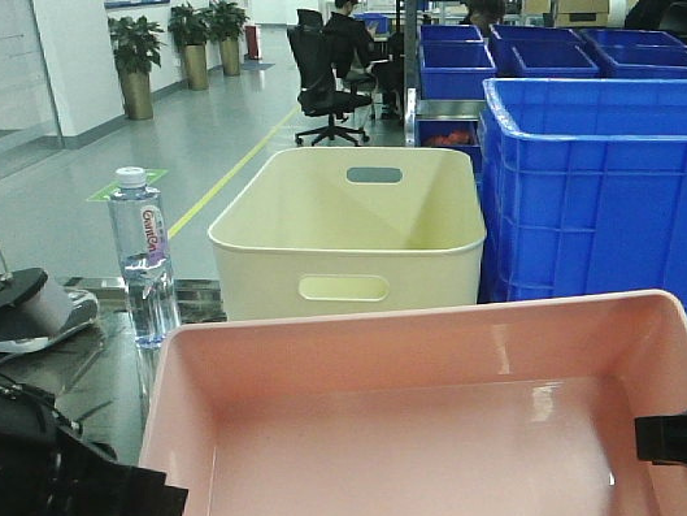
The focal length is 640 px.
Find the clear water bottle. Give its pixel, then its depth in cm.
(144, 242), 78.5 cm
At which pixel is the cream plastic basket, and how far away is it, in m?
(292, 232), 0.881 m
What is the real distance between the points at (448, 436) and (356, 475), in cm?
7.1
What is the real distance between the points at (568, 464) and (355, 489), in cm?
14.8
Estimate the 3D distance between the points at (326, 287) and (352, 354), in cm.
51.8
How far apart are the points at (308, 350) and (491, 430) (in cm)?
14.3
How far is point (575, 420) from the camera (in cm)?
46.1
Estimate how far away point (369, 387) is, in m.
0.475
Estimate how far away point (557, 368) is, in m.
0.462
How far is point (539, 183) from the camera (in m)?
0.534
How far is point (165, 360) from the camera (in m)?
0.390
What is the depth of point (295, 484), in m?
0.443
